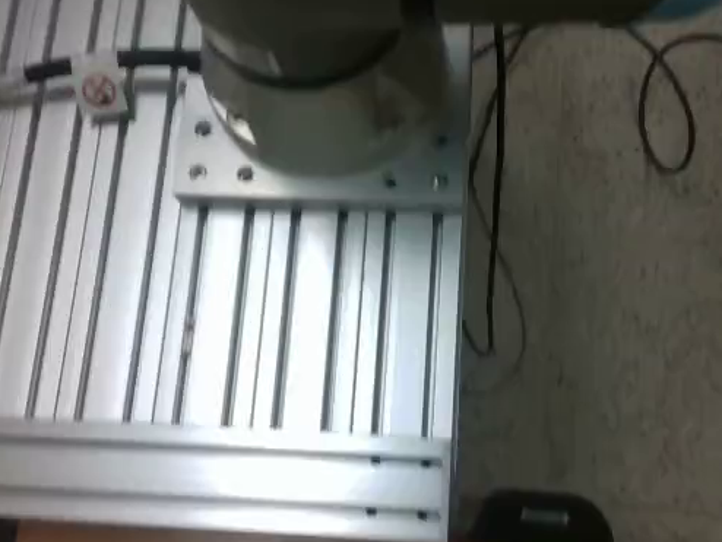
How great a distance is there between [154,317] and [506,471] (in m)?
0.845

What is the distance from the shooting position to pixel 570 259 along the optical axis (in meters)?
1.359

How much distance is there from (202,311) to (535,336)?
2.815 ft

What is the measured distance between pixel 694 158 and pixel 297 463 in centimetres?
106.3

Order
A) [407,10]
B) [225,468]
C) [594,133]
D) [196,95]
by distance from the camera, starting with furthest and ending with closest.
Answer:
[594,133] → [196,95] → [225,468] → [407,10]

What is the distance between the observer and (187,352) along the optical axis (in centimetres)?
55.4

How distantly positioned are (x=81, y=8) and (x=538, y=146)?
3.013 feet

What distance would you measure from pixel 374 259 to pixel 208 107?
5.53 inches

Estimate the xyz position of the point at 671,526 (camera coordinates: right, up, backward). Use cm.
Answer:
(43.7, -36.0, -125.3)

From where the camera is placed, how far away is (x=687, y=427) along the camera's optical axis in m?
1.281

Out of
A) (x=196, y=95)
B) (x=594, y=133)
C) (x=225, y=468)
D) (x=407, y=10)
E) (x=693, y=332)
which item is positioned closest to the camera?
(x=407, y=10)

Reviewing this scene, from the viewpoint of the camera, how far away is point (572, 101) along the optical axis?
1.427m

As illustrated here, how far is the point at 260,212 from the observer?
56.9cm

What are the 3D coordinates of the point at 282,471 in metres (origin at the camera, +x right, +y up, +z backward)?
(-0.045, -0.117, -0.522)

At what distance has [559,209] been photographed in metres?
1.382

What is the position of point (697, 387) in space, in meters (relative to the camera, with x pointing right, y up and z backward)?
(0.491, -0.171, -1.293)

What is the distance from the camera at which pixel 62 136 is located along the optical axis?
0.601 meters

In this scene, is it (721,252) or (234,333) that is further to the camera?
(721,252)

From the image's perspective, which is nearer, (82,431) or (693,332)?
(82,431)

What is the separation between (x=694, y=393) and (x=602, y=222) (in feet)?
0.945

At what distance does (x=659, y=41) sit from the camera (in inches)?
56.58

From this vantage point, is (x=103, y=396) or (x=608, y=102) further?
(x=608, y=102)

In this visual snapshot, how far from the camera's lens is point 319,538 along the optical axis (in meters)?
0.568
